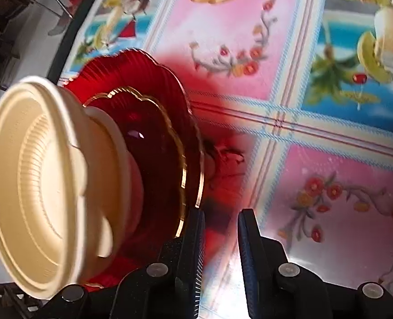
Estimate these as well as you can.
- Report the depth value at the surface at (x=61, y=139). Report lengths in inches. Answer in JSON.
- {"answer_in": 5.0}
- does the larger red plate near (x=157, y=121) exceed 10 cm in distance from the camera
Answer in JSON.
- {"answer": true}
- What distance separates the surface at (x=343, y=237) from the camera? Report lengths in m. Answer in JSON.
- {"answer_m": 0.143}
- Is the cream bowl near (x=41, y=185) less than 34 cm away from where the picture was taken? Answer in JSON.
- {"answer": true}
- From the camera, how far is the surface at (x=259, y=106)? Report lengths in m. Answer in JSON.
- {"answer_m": 0.184}
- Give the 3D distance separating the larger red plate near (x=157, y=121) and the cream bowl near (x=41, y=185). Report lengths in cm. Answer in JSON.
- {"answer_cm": 12.0}
